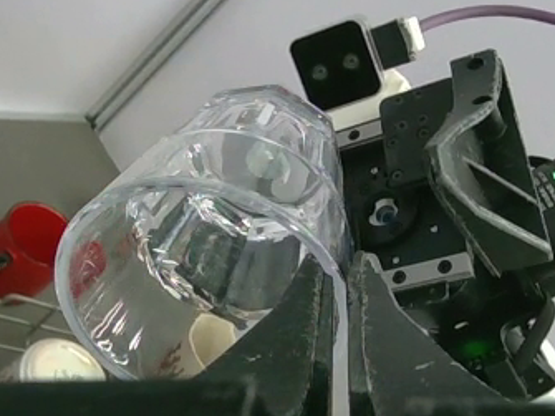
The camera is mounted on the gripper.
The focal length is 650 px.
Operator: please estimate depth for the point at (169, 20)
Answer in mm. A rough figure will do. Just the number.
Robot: 1035
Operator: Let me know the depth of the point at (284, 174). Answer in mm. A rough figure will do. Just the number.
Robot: 139
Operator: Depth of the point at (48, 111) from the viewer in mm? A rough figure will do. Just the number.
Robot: 1044
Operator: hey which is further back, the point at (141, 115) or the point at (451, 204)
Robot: point at (141, 115)
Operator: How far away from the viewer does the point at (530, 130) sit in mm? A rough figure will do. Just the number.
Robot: 816
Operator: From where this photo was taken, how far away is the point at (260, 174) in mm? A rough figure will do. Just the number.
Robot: 137
